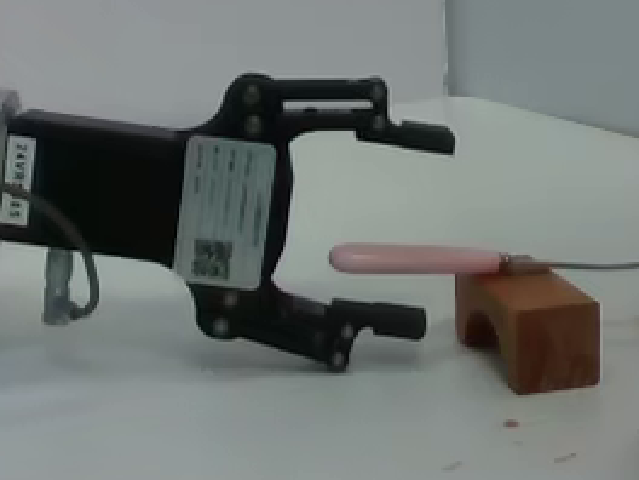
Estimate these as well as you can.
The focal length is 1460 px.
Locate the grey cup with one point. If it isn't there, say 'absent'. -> absent
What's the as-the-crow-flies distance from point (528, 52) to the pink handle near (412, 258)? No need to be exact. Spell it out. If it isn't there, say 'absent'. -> forty-six centimetres
